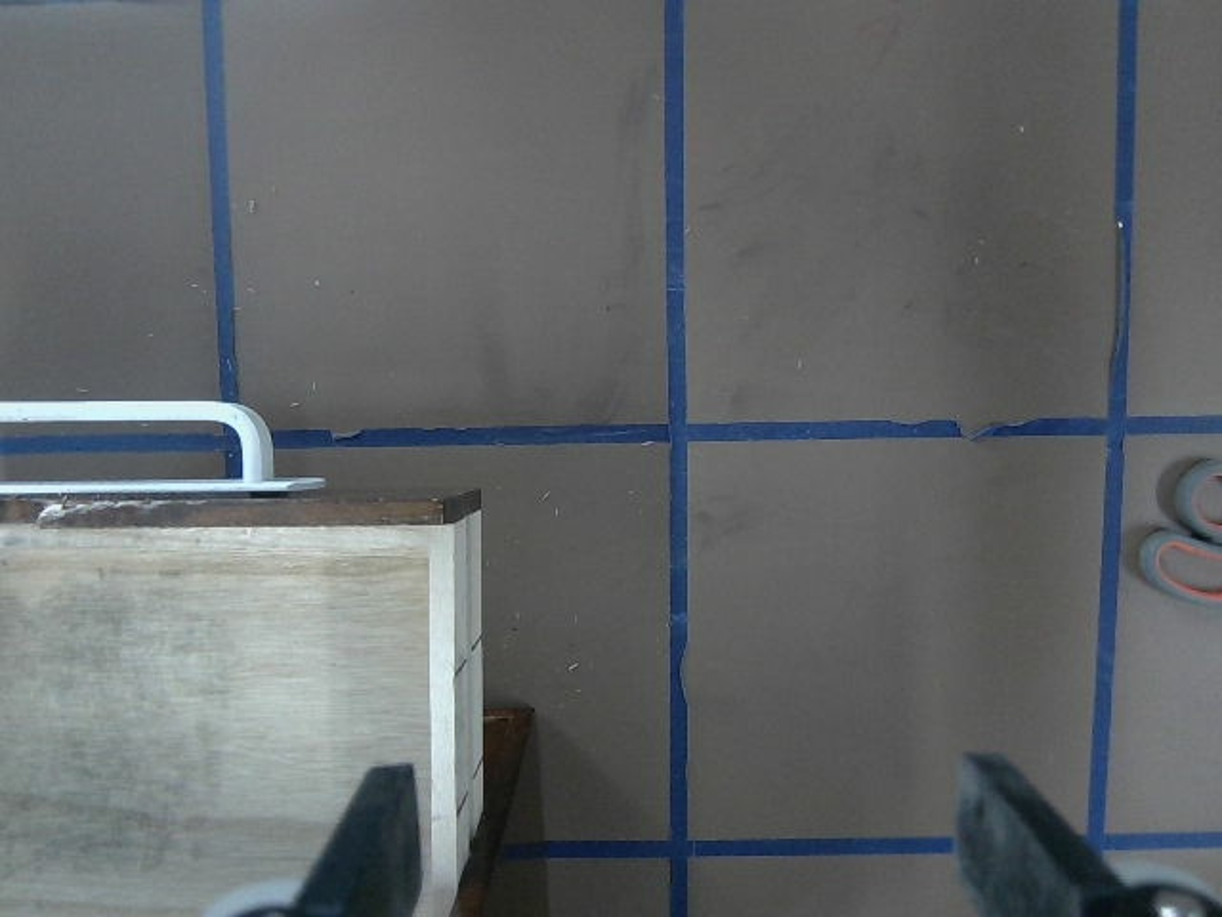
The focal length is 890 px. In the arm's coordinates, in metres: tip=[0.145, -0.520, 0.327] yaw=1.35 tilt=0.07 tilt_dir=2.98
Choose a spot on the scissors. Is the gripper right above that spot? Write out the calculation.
Scissors: at (1165, 543)
Spot straight below the gripper: (644, 543)
Error right in the picture ≈ 0.284 m
Error up in the picture ≈ -0.005 m
Picture right, in the arm's axes = (cos(yaw), sin(yaw)) = (cos(1.35), sin(1.35)) = (0.219, 0.976)
Picture up, in the arm's axes = (-sin(yaw), cos(yaw)) = (-0.976, 0.219)
Move = error right · picture right + error up · picture up = 0.284 · (0.219, 0.976) + (-0.005) · (-0.976, 0.219) = (0.067, 0.276) m
Goal = tip + move = (0.145, -0.520) + (0.067, 0.276) = (0.212, -0.244) m
Length of the move = √(0.067² + 0.276²) = 0.284 m
Lined up (within 0.02 m)? 0.284 ≥ 0.02, so no
